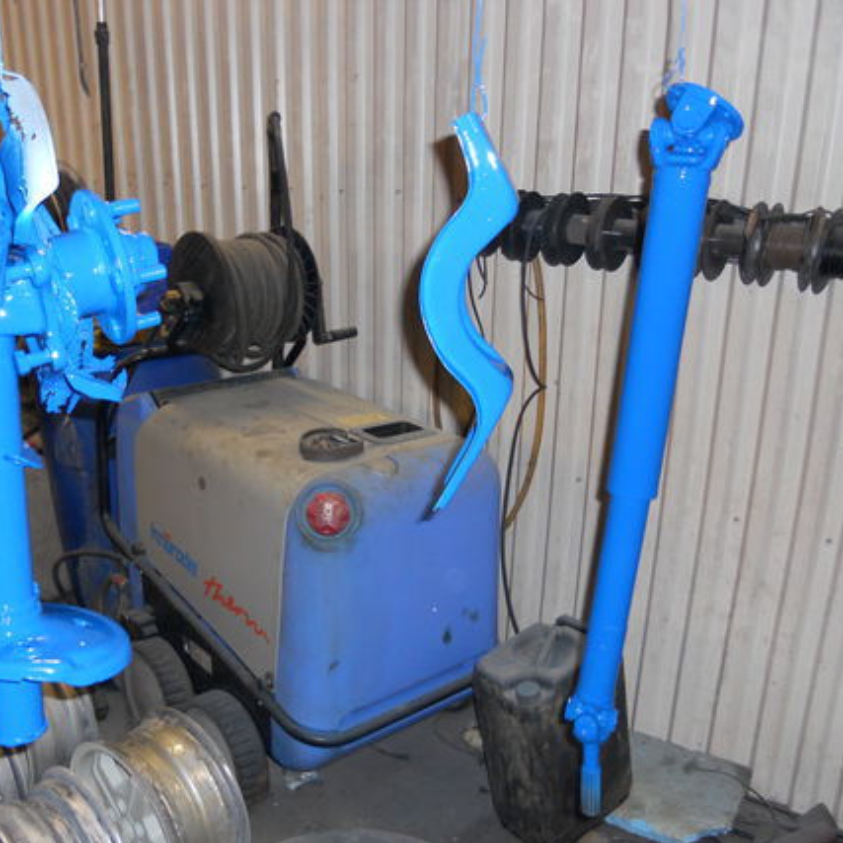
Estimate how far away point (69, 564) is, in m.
2.540
